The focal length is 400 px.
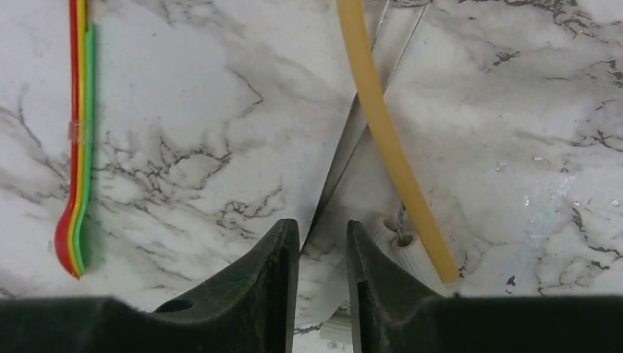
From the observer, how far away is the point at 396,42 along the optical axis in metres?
0.13

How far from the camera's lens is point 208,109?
15.5 cm

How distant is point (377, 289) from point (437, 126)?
0.07 m

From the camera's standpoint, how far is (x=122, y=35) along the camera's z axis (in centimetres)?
15.2

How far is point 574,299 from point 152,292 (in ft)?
0.66

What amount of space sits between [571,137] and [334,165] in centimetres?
8.1

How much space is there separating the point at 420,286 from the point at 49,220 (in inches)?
7.38

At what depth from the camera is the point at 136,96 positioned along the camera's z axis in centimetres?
16.0

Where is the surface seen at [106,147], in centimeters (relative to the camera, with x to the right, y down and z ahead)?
(-8.6, -1.2, 17.3)

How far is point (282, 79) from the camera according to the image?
0.470ft

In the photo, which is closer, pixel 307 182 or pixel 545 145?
pixel 545 145

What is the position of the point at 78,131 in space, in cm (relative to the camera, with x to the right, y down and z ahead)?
(-9.6, -1.8, 17.0)

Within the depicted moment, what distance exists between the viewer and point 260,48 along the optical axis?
141mm

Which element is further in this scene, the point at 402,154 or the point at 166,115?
the point at 166,115

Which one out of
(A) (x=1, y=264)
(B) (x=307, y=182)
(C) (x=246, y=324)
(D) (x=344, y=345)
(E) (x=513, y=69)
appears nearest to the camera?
(C) (x=246, y=324)

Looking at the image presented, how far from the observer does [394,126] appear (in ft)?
0.46

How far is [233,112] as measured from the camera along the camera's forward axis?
6.02 inches

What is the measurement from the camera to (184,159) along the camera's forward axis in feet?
0.55

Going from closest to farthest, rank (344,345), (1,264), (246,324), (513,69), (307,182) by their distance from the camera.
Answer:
1. (246,324)
2. (513,69)
3. (307,182)
4. (344,345)
5. (1,264)

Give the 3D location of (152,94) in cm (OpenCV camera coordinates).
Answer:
(-6.1, -3.2, 15.8)

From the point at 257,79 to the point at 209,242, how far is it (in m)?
0.08

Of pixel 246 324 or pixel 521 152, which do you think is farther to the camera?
pixel 521 152

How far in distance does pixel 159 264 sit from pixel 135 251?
0.042 feet
